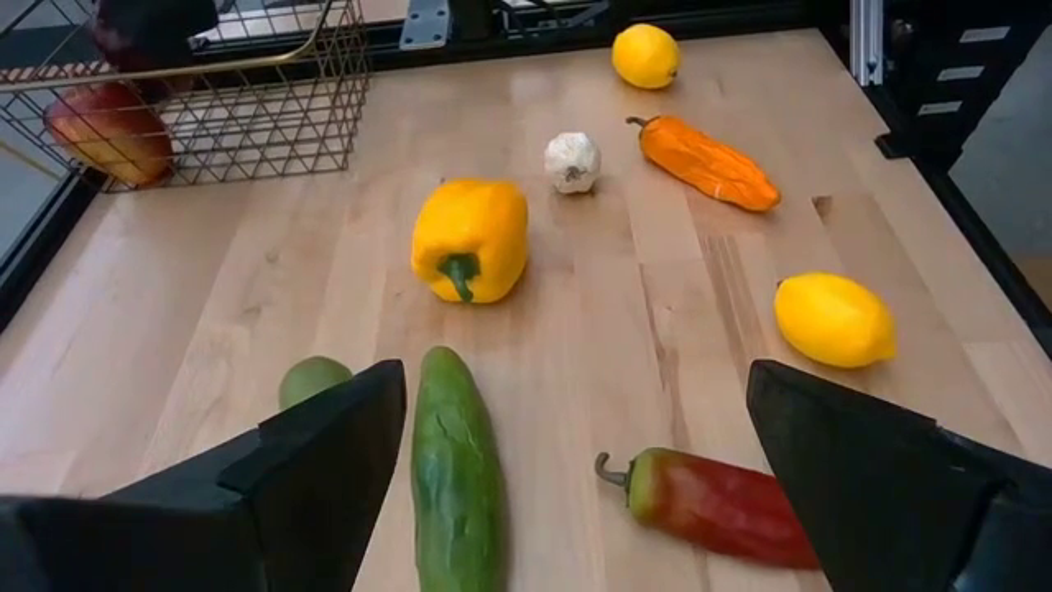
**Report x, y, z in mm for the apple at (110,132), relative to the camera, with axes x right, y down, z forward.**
(-356, -144, 448)

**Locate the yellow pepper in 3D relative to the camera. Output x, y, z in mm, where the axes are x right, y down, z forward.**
(-36, -50, 331)

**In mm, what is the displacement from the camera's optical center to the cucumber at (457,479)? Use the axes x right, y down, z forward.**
(-36, 88, 265)

